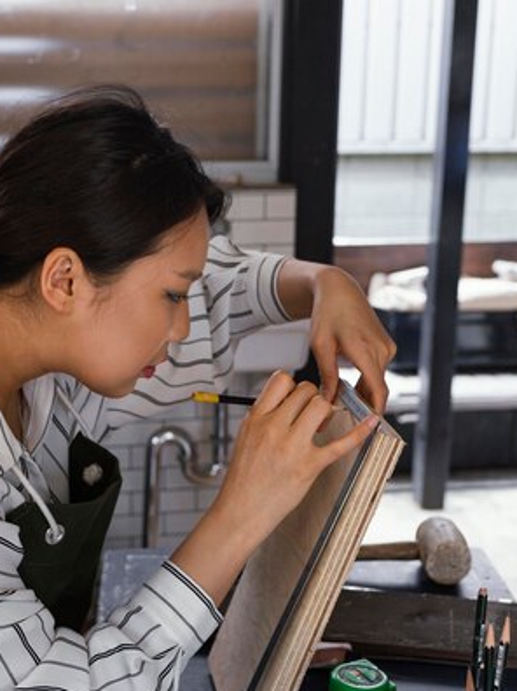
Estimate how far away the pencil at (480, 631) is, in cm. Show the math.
Edges: (485, 587), (476, 685)
Actual span across the view ≈ 11.4 cm
Span in the image = √((485 − 476)² + (685 − 587)²) = 98 px
Focal length ≈ 1150 px
Distance from the camera = focal length × actual span / span in the image = 1150 × 11.4 / 98 = 133.8 cm
